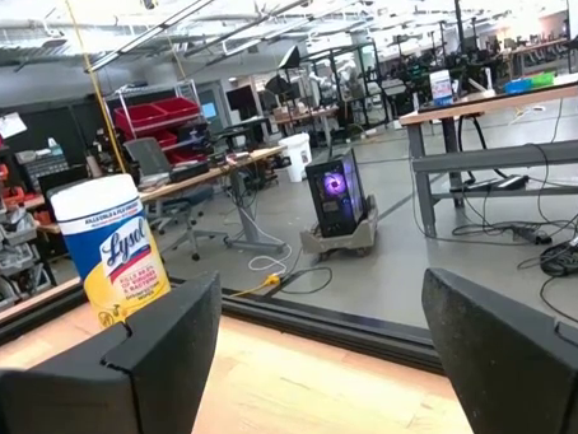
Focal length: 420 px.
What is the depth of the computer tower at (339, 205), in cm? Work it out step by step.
Actual size ~ 50.1 cm
Endpoints: (328, 157), (347, 235)
Size in pixels = sqrt((347 - 328)**2 + (235 - 157)**2) = 80 px
Distance from the camera = focal length * actual size / size in pixels = 420 * 50.1 / 80 = 263.0 cm
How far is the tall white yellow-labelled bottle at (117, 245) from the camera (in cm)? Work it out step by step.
Actual size ~ 10.0 cm
Endpoints: (73, 262), (151, 233)
Size in pixels = sqrt((151 - 73)**2 + (262 - 233)**2) = 83 px
Distance from the camera = focal length * actual size / size in pixels = 420 * 10.0 / 83 = 50.6 cm
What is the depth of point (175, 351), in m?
0.07
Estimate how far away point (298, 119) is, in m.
4.65
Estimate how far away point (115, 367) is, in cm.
5.9
